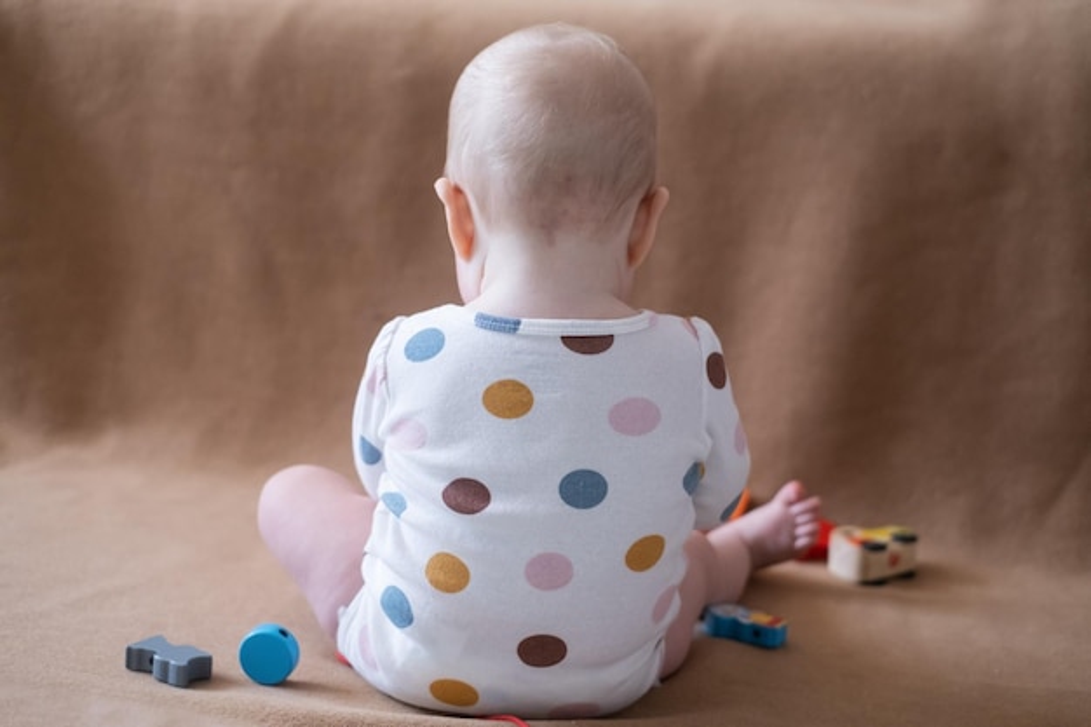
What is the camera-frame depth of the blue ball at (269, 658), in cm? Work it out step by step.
Opposite edges: (269, 623), (269, 686)
Physical span across the line of sight ≈ 5.1 cm
Span in the image = 686 - 623 = 63 px
Focal length ≈ 1380 px
Depth = focal length × physical span / span in the image = 1380 × 5.1 / 63 = 111.7 cm
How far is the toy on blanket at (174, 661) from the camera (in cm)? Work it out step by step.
Opposite edges: (126, 647), (211, 675)
Physical span across the line of sight ≈ 7.2 cm
Span in the image = √((211 - 126)² + (675 - 647)²) = 89 px
Depth = focal length × physical span / span in the image = 1380 × 7.2 / 89 = 111.6 cm
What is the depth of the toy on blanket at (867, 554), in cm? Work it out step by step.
Opposite edges: (827, 554), (917, 555)
Physical span across the line of sight ≈ 9.9 cm
Span in the image = √((917 - 827)² + (555 - 554)²) = 90 px
Depth = focal length × physical span / span in the image = 1380 × 9.9 / 90 = 151.8 cm
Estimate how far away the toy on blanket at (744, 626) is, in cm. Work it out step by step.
Opposite edges: (702, 615), (787, 634)
Physical span across the line of sight ≈ 8.3 cm
Span in the image = √((787 - 702)² + (634 - 615)²) = 87 px
Depth = focal length × physical span / span in the image = 1380 × 8.3 / 87 = 131.7 cm
